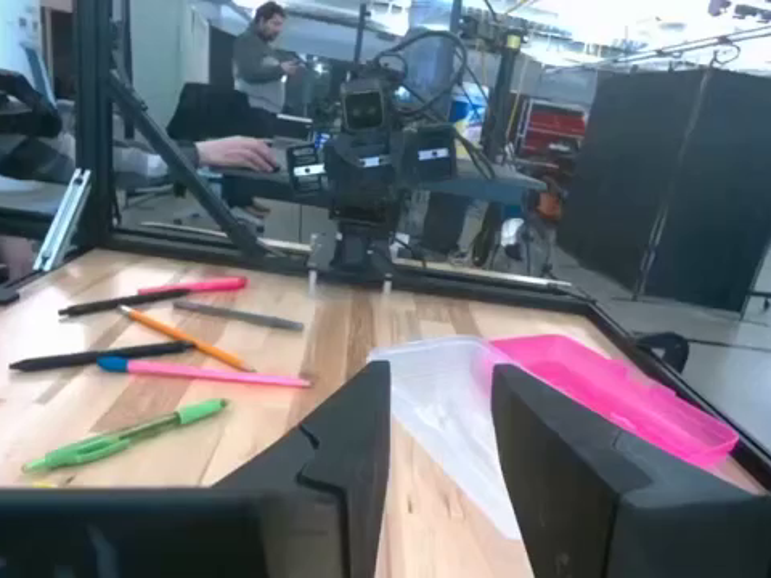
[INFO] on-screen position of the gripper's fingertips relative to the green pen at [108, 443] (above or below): Above
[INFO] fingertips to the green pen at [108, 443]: 7.9 in left, 6.3 in down, 7.6 in forward
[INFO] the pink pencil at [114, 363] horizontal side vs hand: Left
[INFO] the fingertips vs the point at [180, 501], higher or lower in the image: Higher
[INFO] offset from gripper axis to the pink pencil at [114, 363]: 9.7 in left, 6.1 in down
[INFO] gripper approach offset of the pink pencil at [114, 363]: 11.6 in
